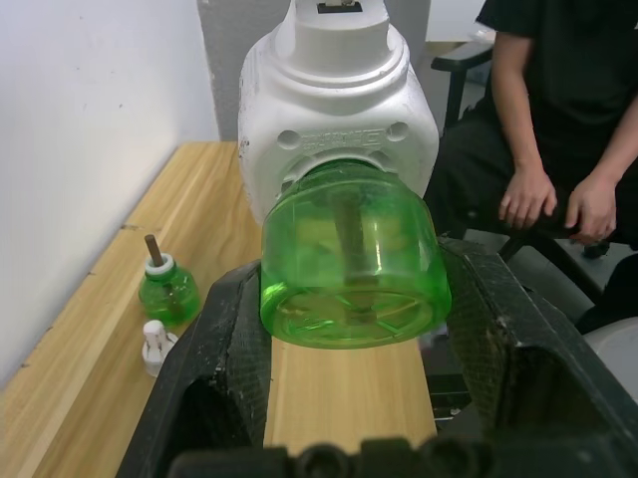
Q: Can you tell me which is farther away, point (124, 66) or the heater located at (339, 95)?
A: Point (124, 66)
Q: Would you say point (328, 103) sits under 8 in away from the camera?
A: Yes
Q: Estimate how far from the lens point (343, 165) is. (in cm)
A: 9.6 cm
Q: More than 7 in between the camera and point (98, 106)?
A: Yes
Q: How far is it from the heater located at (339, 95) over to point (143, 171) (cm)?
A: 43.7 cm
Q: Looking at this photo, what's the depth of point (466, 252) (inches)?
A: 3.2 in
